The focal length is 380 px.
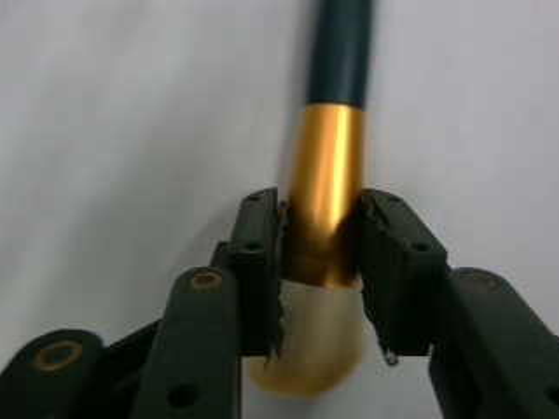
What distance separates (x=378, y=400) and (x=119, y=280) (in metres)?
0.09

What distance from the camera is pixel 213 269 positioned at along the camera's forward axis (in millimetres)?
73

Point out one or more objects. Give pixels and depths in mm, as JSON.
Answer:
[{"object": "gold ferrule", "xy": [322, 198], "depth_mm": 90}]

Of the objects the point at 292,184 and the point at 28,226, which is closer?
the point at 292,184

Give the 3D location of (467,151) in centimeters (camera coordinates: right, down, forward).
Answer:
(5.4, -1.7, 10.9)

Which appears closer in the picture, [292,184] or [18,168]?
[292,184]

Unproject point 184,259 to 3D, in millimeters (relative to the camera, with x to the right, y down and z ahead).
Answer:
(-29, 15, 115)

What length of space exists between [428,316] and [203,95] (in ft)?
0.28

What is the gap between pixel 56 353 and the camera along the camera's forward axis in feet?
0.18

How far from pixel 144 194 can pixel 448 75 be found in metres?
0.10

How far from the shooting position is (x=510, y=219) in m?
0.11

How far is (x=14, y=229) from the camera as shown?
117 mm

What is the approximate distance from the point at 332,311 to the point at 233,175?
48mm

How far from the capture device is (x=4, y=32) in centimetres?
11.2

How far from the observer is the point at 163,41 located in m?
0.11

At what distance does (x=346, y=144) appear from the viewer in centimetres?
9.0

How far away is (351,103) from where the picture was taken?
0.296ft
